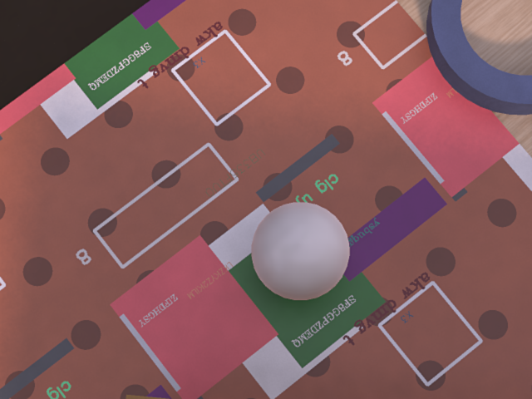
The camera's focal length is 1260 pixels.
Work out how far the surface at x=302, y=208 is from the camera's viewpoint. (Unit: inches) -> 28.1 in
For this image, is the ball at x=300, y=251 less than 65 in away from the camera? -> yep
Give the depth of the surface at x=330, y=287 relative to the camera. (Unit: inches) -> 28.3 in
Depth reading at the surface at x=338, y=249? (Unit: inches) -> 27.9 in
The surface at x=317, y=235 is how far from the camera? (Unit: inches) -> 27.7 in
